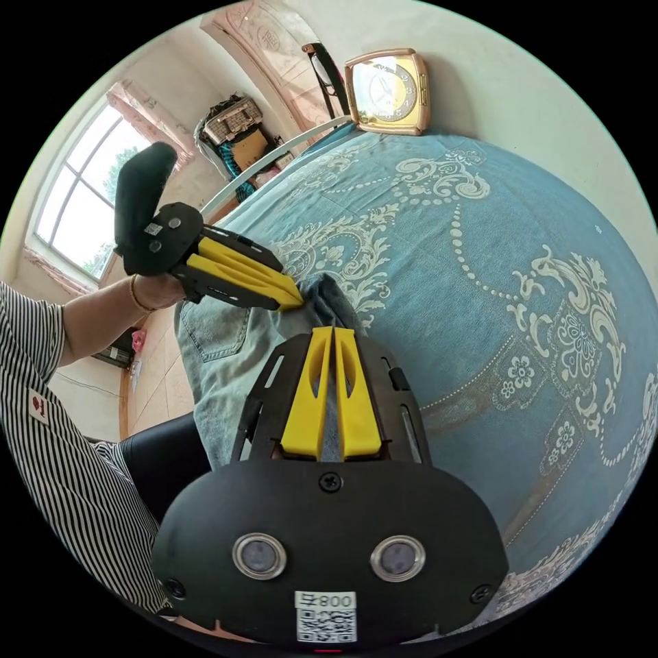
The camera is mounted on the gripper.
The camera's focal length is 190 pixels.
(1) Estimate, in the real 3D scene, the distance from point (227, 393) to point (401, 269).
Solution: 34 cm
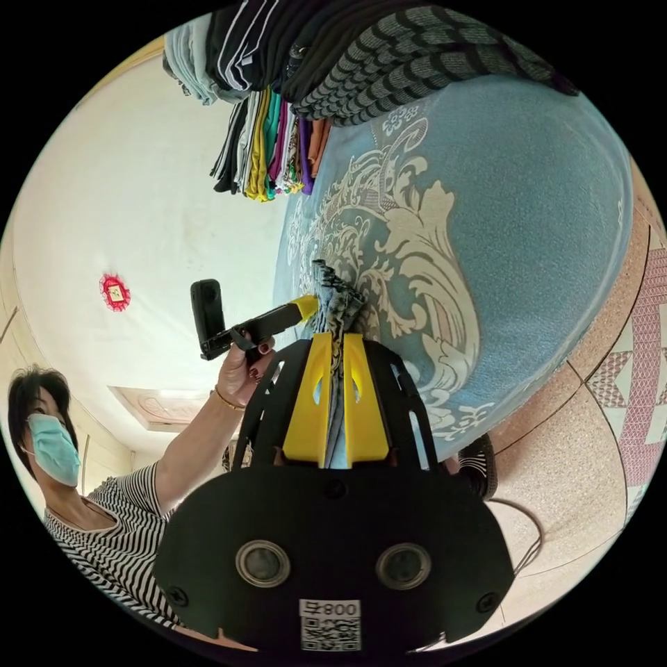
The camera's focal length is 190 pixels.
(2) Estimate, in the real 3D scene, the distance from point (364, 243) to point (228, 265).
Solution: 98 cm
